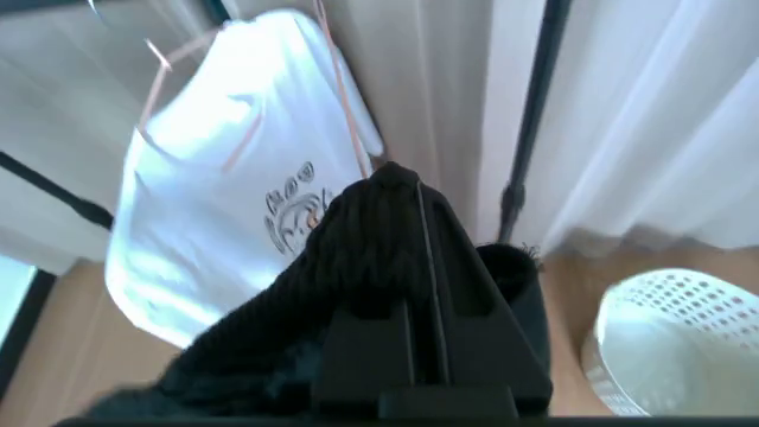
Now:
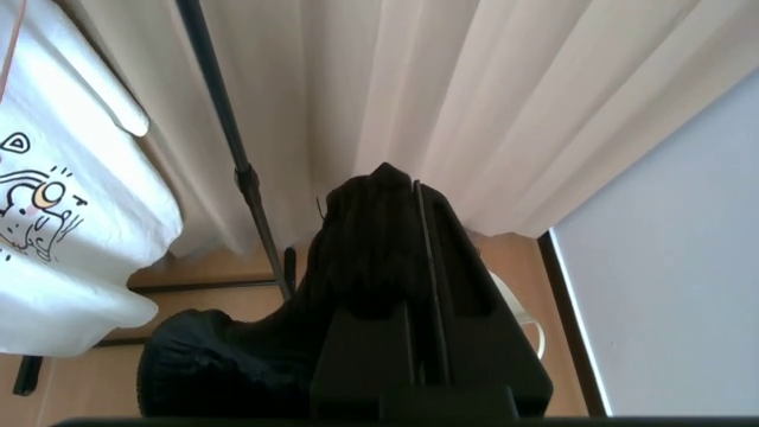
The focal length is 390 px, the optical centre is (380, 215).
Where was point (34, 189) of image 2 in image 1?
[310, 211]
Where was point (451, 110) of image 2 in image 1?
[730, 104]
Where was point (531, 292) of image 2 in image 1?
out of view
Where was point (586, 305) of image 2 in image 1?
out of view
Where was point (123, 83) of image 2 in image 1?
[374, 110]
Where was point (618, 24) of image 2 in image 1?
out of view
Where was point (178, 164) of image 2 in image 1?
hidden
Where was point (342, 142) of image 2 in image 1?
[572, 151]
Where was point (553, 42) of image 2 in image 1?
out of view
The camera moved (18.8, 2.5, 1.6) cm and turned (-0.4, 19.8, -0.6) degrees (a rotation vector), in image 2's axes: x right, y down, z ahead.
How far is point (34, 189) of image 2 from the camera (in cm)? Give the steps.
Match in image 1: (310, 211)
Lens distortion: too large to triangulate
Estimated depth ≈ 59.7 cm
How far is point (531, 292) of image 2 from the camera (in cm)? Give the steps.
Match in image 1: out of view, so can't triangulate
Estimated depth ≈ 144.9 cm
